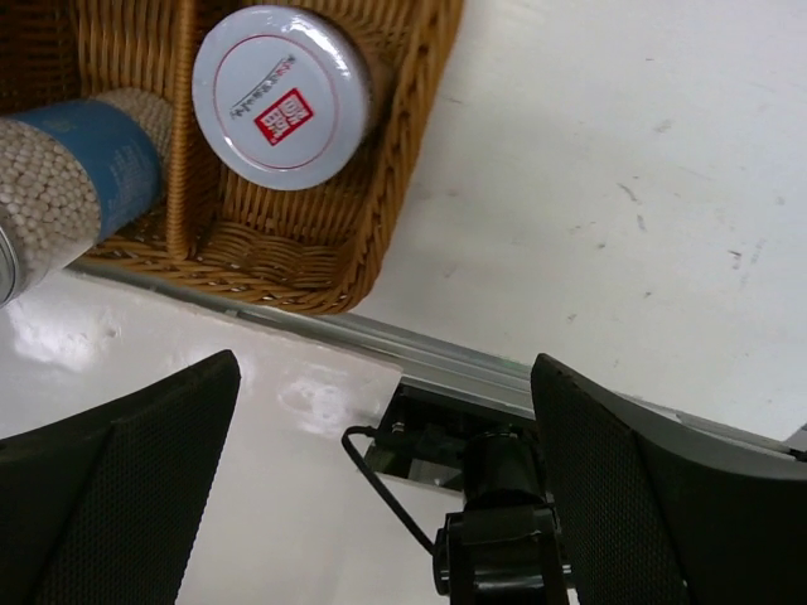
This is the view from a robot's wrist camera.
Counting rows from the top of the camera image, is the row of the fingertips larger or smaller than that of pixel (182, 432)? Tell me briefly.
The row number is smaller for the fingertips.
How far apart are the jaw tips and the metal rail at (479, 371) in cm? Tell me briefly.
Right now, the metal rail at (479, 371) is 23.8 cm from the gripper tips.
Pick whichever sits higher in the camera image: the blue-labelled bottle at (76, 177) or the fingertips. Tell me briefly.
In the camera image, the blue-labelled bottle at (76, 177) appears higher than the fingertips.
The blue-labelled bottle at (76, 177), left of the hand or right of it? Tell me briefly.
To center on the blue-labelled bottle at (76, 177), the arm must translate left.
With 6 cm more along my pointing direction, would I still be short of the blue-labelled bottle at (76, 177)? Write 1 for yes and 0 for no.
1
